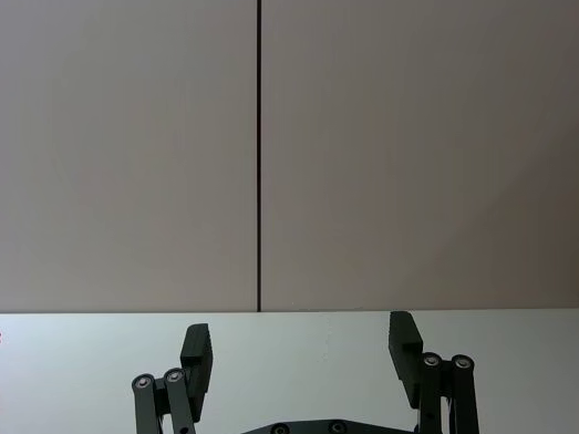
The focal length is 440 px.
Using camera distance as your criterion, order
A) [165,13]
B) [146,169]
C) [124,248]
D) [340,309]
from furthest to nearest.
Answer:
1. [340,309]
2. [124,248]
3. [146,169]
4. [165,13]

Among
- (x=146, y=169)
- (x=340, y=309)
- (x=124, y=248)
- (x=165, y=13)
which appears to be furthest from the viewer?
(x=340, y=309)

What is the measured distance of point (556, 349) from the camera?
47.8cm

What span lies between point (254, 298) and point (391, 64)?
0.31m

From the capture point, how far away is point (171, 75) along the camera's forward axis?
0.43m

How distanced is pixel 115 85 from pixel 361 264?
1.083 ft

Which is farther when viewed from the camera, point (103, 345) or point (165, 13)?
point (103, 345)

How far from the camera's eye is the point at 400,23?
1.354 ft

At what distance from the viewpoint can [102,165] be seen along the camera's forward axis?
0.46m

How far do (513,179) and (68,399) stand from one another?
50.5cm

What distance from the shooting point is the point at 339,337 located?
1.624 feet

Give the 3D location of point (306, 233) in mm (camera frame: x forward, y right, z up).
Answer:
(498, 19, -18)

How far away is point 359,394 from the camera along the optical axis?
0.42 m

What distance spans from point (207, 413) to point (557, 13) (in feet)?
1.64

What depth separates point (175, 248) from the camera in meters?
0.50

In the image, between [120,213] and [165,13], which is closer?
[165,13]

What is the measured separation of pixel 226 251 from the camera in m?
0.51

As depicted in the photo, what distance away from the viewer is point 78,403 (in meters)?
0.41

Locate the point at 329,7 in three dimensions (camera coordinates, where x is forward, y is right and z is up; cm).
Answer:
(40.7, 3.8, 20.0)

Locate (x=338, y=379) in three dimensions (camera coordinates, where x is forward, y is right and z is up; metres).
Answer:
(0.440, 0.049, -0.162)

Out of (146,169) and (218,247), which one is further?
(218,247)

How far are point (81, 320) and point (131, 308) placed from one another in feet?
0.19

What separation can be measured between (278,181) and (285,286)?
0.434 ft
